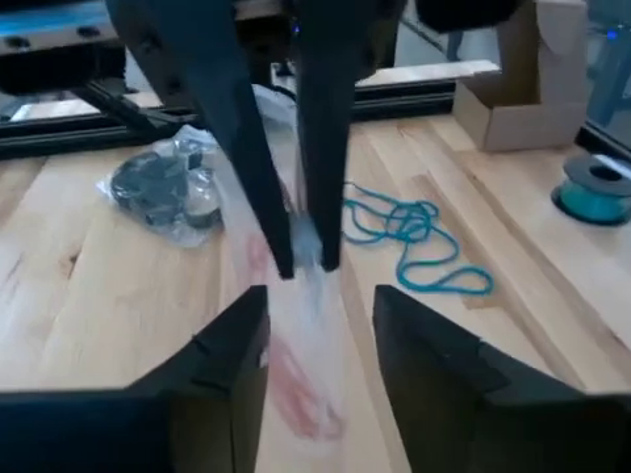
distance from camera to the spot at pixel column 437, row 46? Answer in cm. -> 291.9
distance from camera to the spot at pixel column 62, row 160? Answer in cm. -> 49.8
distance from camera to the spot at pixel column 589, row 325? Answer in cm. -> 30.6
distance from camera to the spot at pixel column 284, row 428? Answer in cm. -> 24.9
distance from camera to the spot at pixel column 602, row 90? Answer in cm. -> 142.9
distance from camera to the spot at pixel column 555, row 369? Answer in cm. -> 27.8
